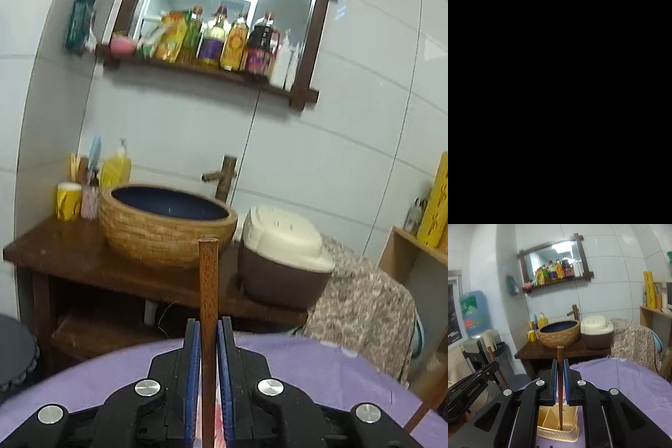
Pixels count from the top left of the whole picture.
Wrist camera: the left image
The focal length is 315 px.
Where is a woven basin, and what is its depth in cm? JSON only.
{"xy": [167, 226], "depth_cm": 69.2}
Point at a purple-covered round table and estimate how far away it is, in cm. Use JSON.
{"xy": [84, 394], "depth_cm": 36.3}
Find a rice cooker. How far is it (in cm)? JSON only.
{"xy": [284, 251], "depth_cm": 65.8}
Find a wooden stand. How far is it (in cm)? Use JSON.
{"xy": [84, 262], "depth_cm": 72.1}
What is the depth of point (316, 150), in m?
1.049
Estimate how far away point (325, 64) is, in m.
0.934
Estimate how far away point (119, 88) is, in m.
0.962
